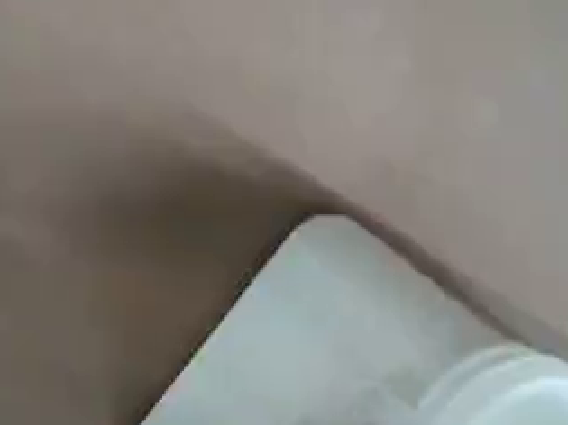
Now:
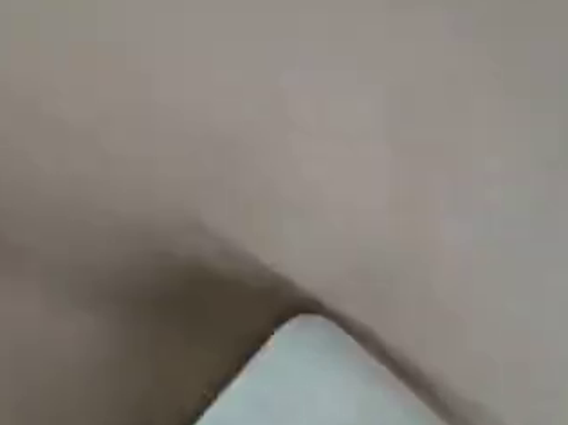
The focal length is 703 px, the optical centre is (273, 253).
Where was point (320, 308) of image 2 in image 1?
[338, 206]
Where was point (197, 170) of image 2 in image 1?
[185, 48]
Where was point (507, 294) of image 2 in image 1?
[555, 187]
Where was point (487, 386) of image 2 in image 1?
[534, 293]
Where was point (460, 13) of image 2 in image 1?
out of view
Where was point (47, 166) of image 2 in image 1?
[8, 48]
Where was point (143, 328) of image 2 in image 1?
[138, 237]
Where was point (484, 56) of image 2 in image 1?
out of view
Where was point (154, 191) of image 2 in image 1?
[136, 75]
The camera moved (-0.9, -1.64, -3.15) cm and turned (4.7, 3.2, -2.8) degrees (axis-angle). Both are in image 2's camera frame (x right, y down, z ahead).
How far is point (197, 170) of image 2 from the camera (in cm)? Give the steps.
Same point in image 1: (185, 48)
Lens distortion: small
Corrected for the turn = (185, 48) rotated by (-4.7, -3.2, 2.8) degrees = (156, 103)
Shift in y = 103 − 170 = -67 px
Pixels from centre = 103 − 253 = -150 px
Depth = (focal length × move down − pixels from centre × move ahead) / shift = (703 × (-1.64) − (-150) × (-3.15)) / (-67) = (-1152.92 − 472.5) / (-67) = -1625.42 / (-67) = 24.3 cm
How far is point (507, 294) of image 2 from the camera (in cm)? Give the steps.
Same point in image 1: (555, 187)
Lens distortion: small
Corrected for the turn = (555, 187) rotated by (-4.7, -3.2, 2.8) degrees = (511, 258)
Shift in y = 258 − 294 = -36 px
Pixels from centre = 258 − 253 = 5 px
Depth = (focal length × move down − pixels from centre × move ahead) / shift = (703 × (-1.64) − 5 × (-3.15)) / (-36) = (-1152.92 − (-15.75)) / (-36) = -1137.17 / (-36) = 31.6 cm
